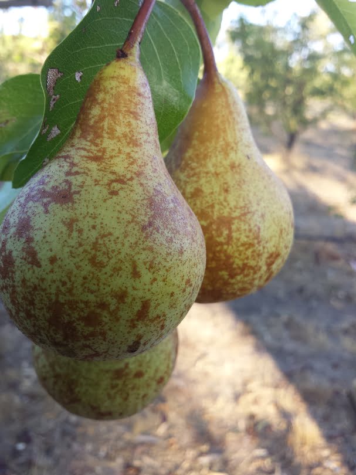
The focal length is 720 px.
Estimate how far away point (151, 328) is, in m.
0.265
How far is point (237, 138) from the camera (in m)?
0.335
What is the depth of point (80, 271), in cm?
25.3
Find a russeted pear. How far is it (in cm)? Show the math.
Position in the image: (230, 193)
Opposite edges: (205, 71), (253, 291)
Size in pixels = sqrt((253 - 205)^2 + (291 - 71)^2) = 225 px
Actual size ≈ 10.0 cm
Distance from the camera = focal length * actual size / size in pixels = 720 * 10.0 / 225 = 32.0 cm
